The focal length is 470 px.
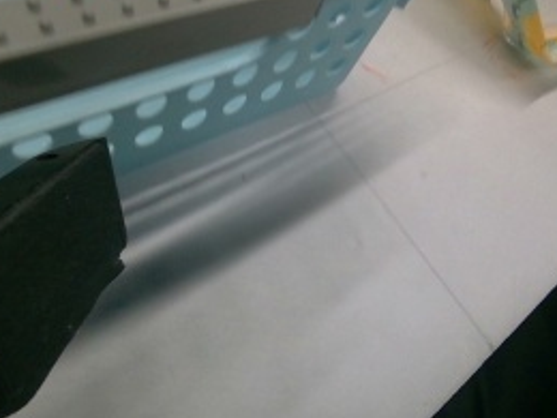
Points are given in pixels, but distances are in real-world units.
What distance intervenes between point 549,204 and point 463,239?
0.176 feet

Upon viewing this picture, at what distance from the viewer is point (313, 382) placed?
0.471 ft

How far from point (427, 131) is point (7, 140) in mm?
157

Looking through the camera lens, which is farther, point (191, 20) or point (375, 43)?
point (375, 43)

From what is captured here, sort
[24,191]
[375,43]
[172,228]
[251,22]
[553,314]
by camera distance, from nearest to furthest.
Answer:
[24,191], [251,22], [172,228], [553,314], [375,43]

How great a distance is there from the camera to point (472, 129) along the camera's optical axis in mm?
207

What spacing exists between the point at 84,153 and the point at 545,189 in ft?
0.65

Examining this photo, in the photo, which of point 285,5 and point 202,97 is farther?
point 202,97

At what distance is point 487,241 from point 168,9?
15.3cm

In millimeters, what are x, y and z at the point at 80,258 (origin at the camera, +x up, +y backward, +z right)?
(-8, -76, -31)

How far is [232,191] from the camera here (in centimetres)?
16.4

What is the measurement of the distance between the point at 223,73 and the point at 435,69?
13.1cm

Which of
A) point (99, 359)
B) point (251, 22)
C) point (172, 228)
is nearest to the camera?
point (251, 22)

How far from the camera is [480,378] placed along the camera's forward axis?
0.15 metres

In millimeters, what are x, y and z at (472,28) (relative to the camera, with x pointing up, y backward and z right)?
(97, -240, 105)

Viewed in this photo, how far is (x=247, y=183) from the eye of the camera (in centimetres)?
16.8

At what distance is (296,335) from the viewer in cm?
14.9

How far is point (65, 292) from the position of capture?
0.240 ft

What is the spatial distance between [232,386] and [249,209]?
58 mm

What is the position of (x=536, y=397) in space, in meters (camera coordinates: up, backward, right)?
(-0.067, -0.158, 0.092)

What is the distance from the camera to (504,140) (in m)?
0.21

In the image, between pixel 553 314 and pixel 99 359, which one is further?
pixel 553 314

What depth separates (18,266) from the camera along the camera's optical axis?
0.06 meters
